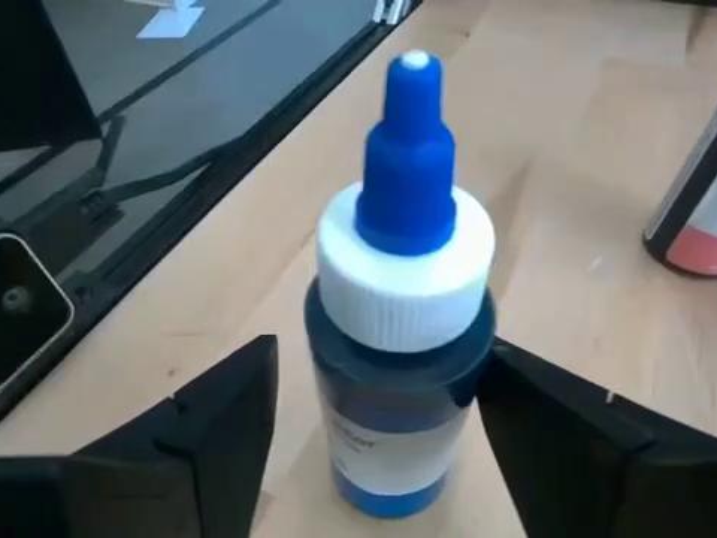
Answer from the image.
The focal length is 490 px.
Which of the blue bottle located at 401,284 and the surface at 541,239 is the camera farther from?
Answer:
surface at 541,239
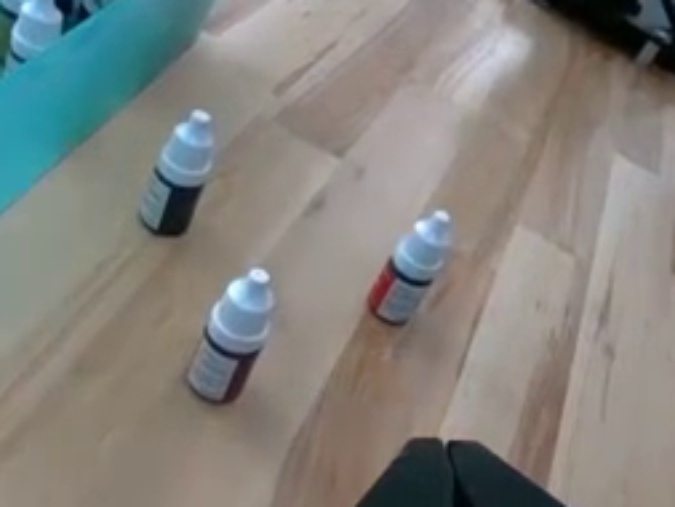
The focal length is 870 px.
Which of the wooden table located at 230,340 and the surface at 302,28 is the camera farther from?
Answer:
surface at 302,28
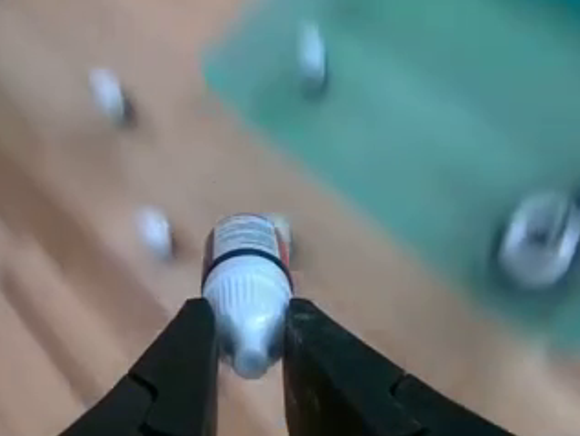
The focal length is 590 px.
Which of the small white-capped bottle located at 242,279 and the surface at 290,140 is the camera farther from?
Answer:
surface at 290,140
